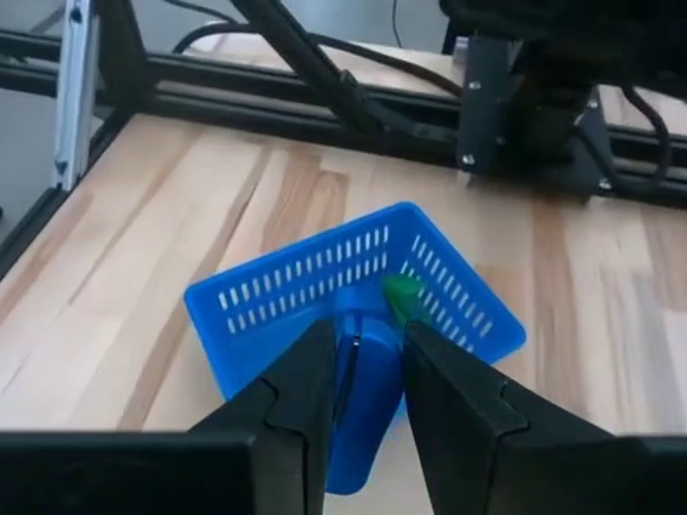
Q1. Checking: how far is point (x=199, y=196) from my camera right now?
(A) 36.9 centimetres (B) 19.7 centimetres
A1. A

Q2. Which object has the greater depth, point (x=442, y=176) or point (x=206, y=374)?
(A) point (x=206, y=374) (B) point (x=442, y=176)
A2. B

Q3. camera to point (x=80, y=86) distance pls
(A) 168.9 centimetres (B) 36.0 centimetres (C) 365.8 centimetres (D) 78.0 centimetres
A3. B

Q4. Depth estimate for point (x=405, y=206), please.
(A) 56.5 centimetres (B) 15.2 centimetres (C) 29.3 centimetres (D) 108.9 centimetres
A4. C

